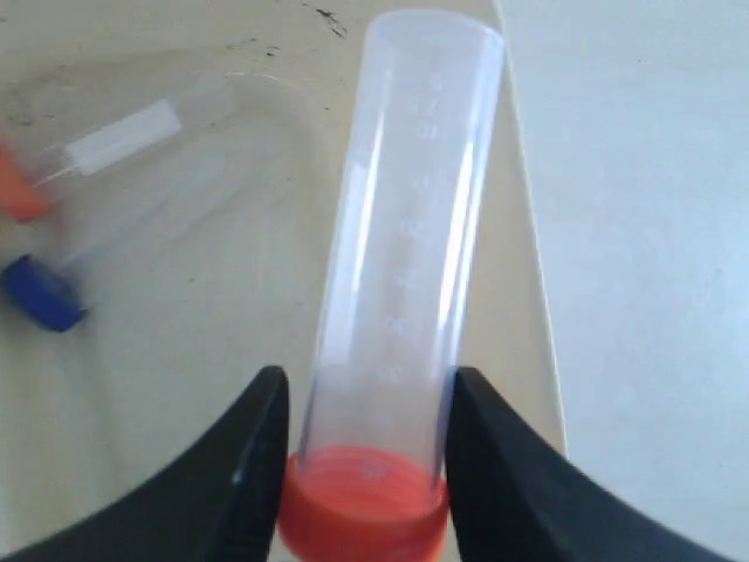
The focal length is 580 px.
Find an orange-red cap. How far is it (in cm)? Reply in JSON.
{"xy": [336, 521], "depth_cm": 9.6}
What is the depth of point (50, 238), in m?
0.24
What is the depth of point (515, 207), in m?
0.31
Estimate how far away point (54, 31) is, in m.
0.23
